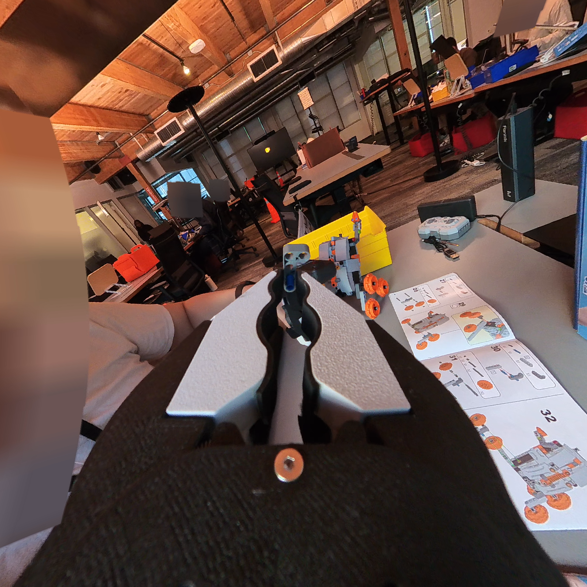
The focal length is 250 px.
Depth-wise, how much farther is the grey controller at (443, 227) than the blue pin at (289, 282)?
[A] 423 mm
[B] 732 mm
[A] 423 mm
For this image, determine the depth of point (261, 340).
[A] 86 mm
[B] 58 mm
[A] 86 mm
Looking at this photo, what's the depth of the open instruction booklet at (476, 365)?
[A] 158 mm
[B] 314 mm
[B] 314 mm
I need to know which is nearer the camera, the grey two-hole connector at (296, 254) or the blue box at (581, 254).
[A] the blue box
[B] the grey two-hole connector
[B] the grey two-hole connector
